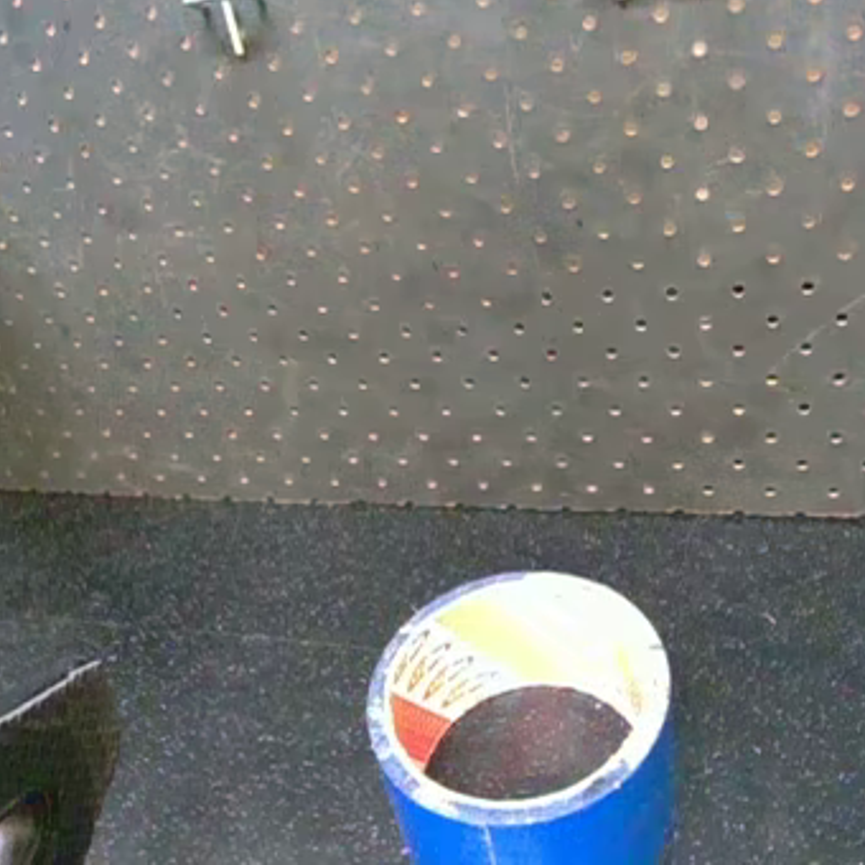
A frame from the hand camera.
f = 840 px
**Forward gap along the approach axis between gripper tips and the tape roll at (522, 716)?
[a] 131 millimeters [b] 46 millimeters [c] 93 millimeters [d] 66 millimeters**
[a]

**What's the tool-frame vertical offset between the gripper's line and the tape roll at (522, 716)?
[a] down 154 millimeters [b] up 154 millimeters**
[a]

**Estimate how far the tape roll at (522, 716) sits to the left or right of the gripper tips. Answer in mm.**
right 6 millimeters

